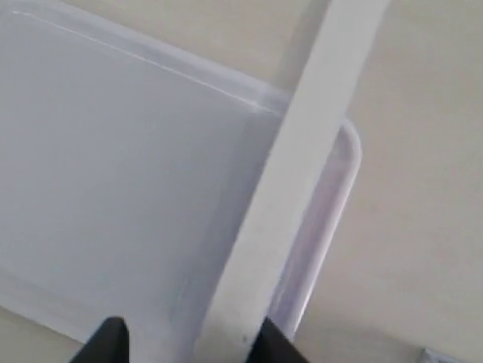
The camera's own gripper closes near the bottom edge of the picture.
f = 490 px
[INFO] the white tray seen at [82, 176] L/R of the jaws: Left.
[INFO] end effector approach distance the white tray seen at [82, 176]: 0.208 m.
